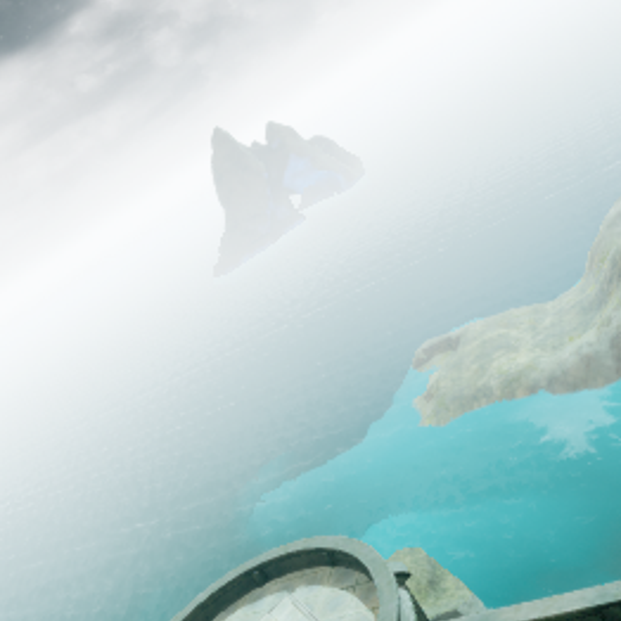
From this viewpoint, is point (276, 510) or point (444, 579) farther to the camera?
point (276, 510)

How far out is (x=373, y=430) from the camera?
72351 mm

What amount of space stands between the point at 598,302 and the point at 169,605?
150 ft

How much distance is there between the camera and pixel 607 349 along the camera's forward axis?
59.1m

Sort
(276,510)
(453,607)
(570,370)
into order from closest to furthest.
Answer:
1. (453,607)
2. (570,370)
3. (276,510)

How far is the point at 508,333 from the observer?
2766 inches

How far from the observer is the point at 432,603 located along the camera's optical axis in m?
43.1

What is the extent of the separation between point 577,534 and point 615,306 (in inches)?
640

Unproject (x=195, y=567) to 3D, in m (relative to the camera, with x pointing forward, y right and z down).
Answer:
(79.87, -11.96, 23.73)

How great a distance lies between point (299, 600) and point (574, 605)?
1238 centimetres

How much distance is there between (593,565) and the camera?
5145 cm

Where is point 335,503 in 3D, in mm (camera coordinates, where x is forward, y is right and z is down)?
(70367, 1246, 15156)

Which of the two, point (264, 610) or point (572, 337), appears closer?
point (264, 610)

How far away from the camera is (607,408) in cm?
5757

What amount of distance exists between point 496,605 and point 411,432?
59.3 ft

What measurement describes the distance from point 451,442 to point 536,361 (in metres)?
8.92

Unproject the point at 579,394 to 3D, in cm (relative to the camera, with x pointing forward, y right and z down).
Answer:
(5934, 1776, 479)

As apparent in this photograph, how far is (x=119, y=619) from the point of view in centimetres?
8110

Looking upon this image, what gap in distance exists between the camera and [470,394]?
66221 mm

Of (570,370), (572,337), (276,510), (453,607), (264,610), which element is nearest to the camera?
(264,610)

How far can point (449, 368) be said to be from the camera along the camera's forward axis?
70636 mm

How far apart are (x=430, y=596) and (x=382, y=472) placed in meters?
23.6

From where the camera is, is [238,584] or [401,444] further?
[401,444]
